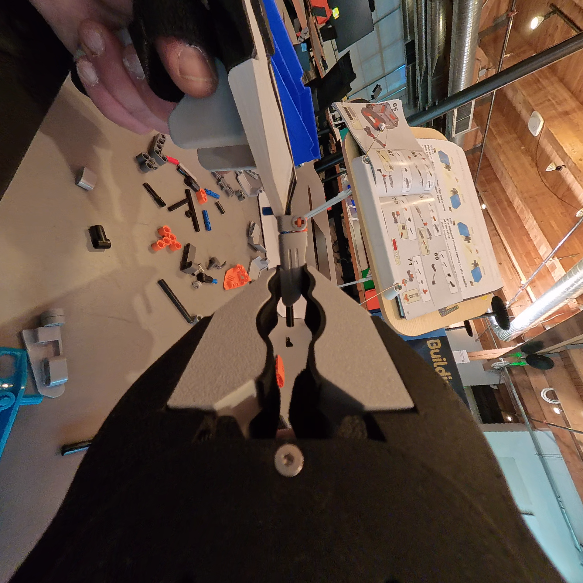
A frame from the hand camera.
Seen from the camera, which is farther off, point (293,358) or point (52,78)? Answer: My answer is point (293,358).
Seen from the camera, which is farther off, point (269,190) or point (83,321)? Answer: My answer is point (83,321).
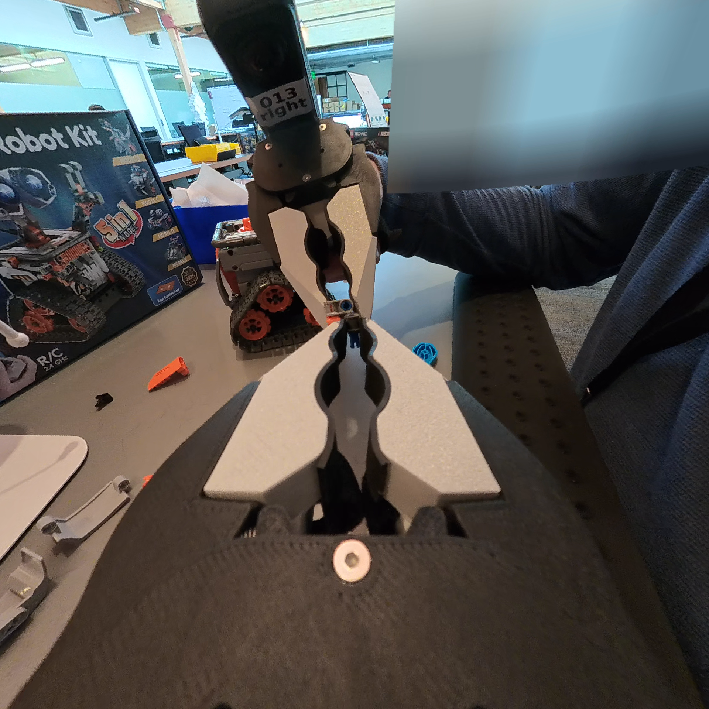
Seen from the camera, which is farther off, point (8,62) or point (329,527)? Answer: My answer is point (8,62).
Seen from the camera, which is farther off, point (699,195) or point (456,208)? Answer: My answer is point (456,208).
